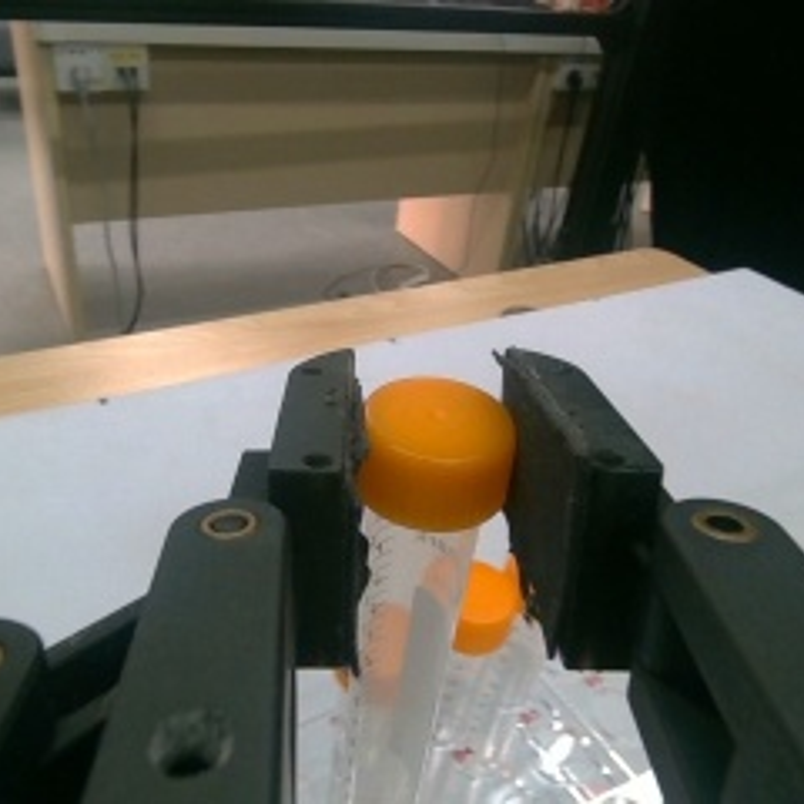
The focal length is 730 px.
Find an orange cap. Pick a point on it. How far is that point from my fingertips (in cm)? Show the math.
Where the fingertips would meet: at (419, 414), depth ≈ 11.2 cm
Orange cap: at (437, 470), depth ≈ 9.2 cm
Forward = object depth − fingertip depth = 9.2 − 11.2 = -2.0 cm
Right of the fingertips ≈ 0.1 cm
Down from the fingertips ≈ 0.7 cm
Total distance = √(forward² + right² + down²) = √((-2.0)² + 0.1² + 0.7²) = 2.1 cm
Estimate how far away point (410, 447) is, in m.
0.09
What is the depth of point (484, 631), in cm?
16.7
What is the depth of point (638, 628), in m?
0.08
